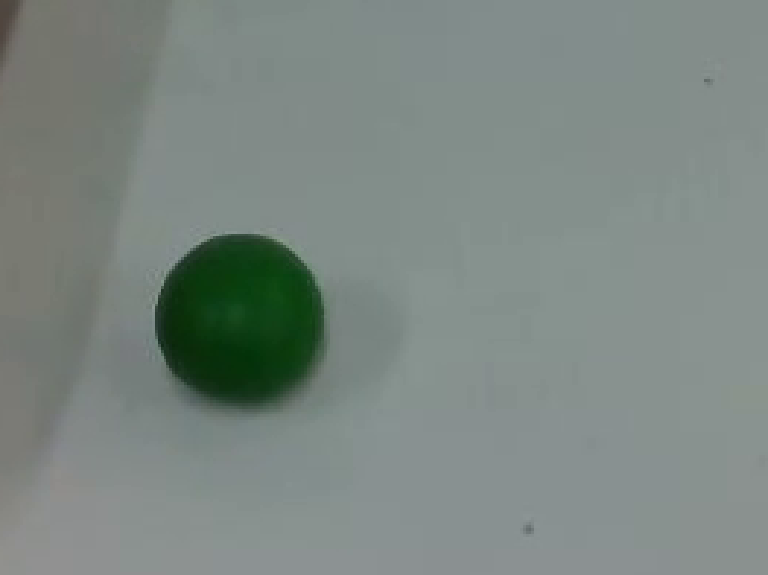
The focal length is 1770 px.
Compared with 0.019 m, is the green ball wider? Yes.
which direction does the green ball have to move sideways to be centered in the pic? right
